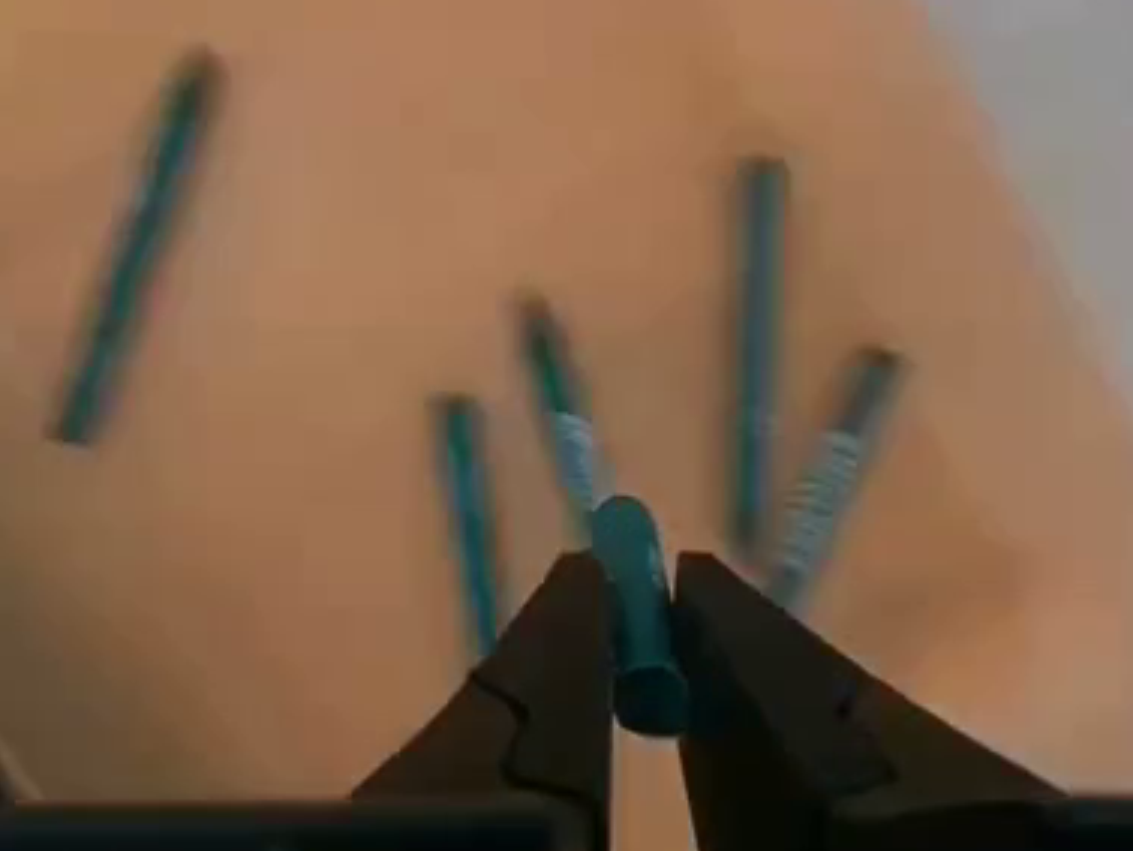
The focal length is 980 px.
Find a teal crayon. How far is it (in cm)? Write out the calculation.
Location: (761, 172)
Endpoints: (753, 557), (764, 158)
Apparent size = sqrt((764 - 753)^2 + (557 - 158)^2) = 399 px
Actual size ≈ 8.7 cm
Distance from the camera = focal length * actual size / apparent size = 980 * 8.7 / 399 = 21.4 cm
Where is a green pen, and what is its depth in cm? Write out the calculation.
Location: (193, 85)
Endpoints: (70, 444), (206, 49)
Apparent size = sqrt((206 - 70)^2 + (444 - 49)^2) = 418 px
Actual size ≈ 9.0 cm
Distance from the camera = focal length * actual size / apparent size = 980 * 9.0 / 418 = 21.1 cm
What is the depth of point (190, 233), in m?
0.208
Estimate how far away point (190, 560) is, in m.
0.220
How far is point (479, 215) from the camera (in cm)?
20.8
